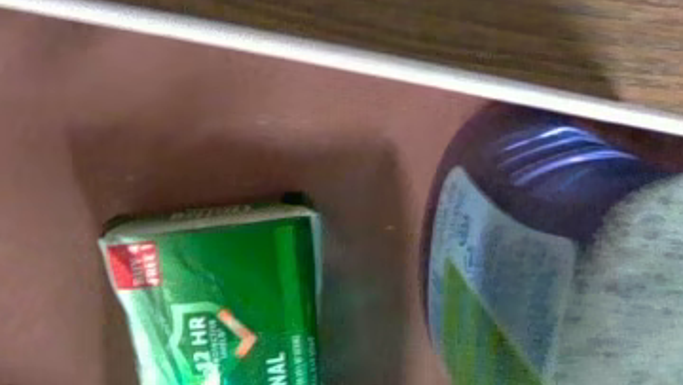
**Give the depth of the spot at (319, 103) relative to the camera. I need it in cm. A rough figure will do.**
17 centimeters.

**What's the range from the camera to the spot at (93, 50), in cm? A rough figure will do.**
16 centimeters.

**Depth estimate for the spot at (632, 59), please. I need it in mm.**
176 millimeters.

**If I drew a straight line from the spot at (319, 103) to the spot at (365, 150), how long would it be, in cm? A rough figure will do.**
2 centimeters.

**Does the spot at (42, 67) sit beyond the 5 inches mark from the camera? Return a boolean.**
True

